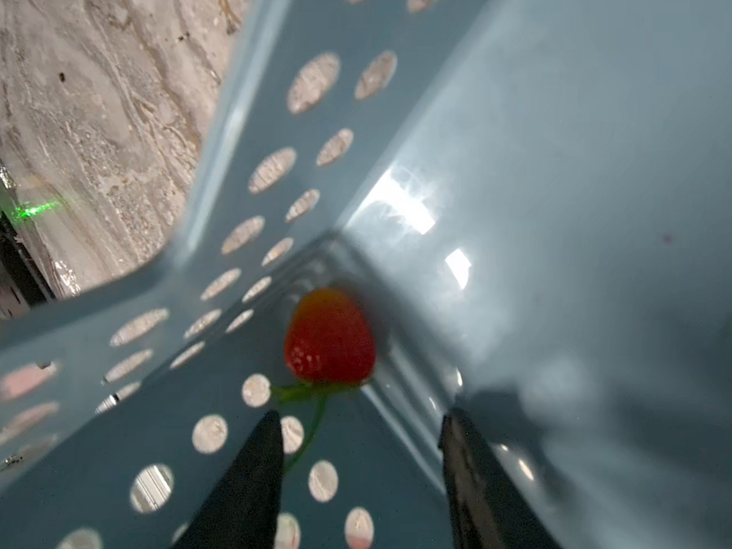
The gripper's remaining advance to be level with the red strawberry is 11 millimetres.
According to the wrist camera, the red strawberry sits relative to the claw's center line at 20 millimetres up.
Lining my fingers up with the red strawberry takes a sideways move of 10 millimetres to the left.
